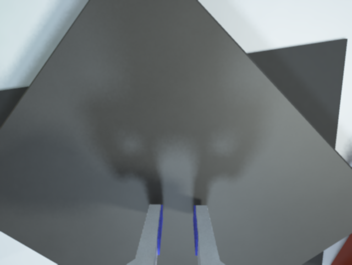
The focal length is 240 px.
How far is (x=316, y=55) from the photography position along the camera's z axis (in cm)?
14.9

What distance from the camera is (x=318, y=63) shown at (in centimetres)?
15.1

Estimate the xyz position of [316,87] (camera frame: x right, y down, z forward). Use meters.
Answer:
(0.090, -0.029, 0.157)

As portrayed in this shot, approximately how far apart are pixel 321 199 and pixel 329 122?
5.5 centimetres

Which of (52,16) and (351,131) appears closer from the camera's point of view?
(52,16)

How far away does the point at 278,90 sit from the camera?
0.118m

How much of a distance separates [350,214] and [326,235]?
0.020 metres

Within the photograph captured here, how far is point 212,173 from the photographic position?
0.446ft

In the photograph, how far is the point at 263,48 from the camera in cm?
14.9

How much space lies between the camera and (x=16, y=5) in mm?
142

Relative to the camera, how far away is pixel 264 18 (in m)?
0.143

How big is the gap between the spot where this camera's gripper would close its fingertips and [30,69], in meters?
0.128

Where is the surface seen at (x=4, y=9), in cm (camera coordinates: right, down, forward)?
(-10.0, -7.1, 14.3)

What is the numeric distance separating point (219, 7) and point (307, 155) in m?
0.096

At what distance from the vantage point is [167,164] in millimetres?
134

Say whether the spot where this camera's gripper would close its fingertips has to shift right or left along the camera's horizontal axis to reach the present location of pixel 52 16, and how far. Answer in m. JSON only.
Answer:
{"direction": "left", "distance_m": 0.074}

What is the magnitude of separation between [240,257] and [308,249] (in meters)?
0.044

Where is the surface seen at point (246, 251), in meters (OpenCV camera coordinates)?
(0.046, 0.077, 0.158)

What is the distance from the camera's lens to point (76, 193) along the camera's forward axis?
0.466 ft

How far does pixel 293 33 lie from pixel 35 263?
10.84 inches

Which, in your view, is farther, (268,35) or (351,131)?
(351,131)

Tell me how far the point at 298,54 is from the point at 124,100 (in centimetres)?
10.9

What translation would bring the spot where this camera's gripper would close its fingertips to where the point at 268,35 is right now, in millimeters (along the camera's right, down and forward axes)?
(54, -104, 6)
